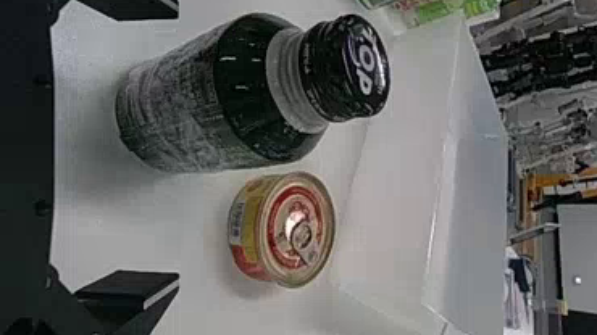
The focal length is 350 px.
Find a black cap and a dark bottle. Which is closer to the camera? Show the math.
Black cap: at (342, 68), depth ≈ 11.8 cm
Dark bottle: at (173, 110), depth ≈ 14.6 cm
Depths: 11.8 < 14.6
Closer: black cap
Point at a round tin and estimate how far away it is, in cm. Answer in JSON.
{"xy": [283, 231], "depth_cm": 22.8}
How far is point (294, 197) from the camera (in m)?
0.240
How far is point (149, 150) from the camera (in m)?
0.168
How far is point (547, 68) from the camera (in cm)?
269.7
